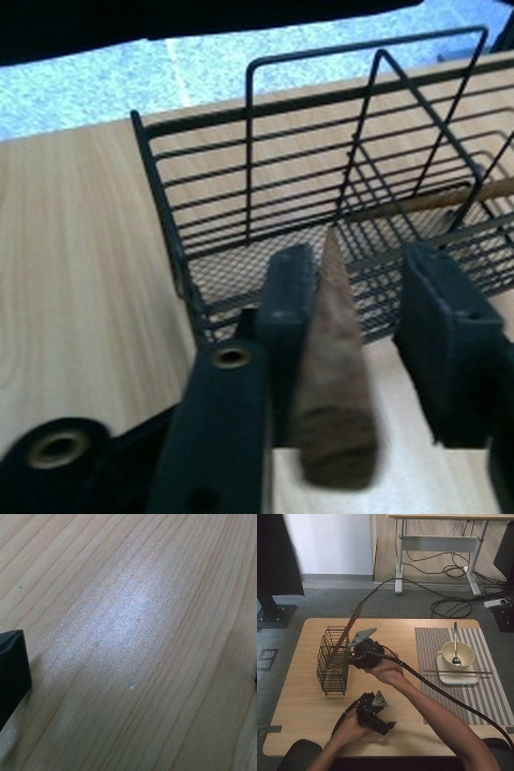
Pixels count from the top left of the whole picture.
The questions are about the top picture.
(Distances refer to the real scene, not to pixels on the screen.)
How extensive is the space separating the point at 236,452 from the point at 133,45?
1.510 metres

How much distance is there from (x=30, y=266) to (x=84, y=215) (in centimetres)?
4.6

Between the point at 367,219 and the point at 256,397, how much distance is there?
0.759ft

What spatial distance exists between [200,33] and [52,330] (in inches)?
42.31

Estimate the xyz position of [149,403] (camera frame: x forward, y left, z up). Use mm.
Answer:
(257, 57, -79)

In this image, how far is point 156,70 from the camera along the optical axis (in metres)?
1.341

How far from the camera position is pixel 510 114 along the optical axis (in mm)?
385

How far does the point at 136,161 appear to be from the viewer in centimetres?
34.7

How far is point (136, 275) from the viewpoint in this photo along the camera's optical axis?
0.979ft

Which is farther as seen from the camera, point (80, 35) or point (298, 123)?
point (80, 35)

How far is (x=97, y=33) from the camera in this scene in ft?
3.643

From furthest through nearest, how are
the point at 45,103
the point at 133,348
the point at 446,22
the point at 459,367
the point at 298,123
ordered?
1. the point at 446,22
2. the point at 45,103
3. the point at 298,123
4. the point at 133,348
5. the point at 459,367

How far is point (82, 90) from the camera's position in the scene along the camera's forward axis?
1.294 m

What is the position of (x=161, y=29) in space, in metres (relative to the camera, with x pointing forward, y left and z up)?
(1.137, 0.222, 0.542)

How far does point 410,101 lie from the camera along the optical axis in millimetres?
384

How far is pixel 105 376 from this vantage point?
0.265m

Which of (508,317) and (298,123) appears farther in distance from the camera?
(298,123)
